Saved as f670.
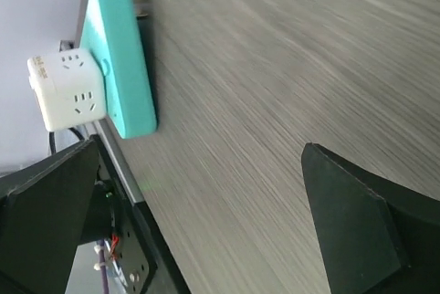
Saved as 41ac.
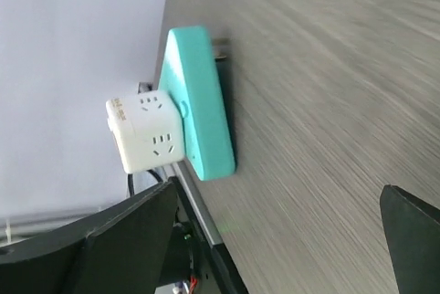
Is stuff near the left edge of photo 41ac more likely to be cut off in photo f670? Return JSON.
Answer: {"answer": "yes"}
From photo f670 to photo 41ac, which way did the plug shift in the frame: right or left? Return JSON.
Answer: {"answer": "right"}
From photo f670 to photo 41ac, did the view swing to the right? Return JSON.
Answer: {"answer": "no"}
